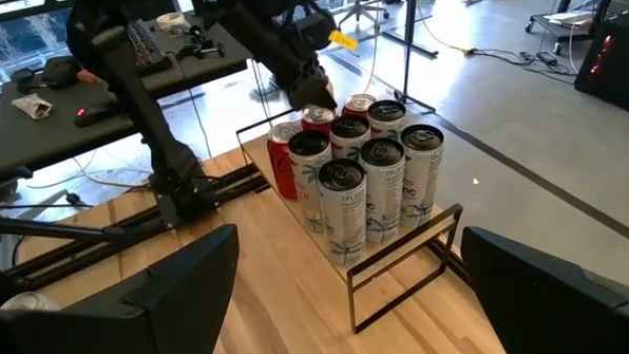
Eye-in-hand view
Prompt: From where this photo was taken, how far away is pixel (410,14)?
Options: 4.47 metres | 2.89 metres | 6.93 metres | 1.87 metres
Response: 2.89 metres

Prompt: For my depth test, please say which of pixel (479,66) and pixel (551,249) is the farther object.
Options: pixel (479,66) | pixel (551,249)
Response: pixel (479,66)

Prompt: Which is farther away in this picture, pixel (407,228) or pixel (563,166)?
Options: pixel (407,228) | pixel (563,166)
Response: pixel (563,166)

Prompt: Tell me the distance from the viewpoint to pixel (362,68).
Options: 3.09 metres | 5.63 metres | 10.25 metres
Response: 3.09 metres

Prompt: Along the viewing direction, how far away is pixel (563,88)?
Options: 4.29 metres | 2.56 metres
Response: 2.56 metres

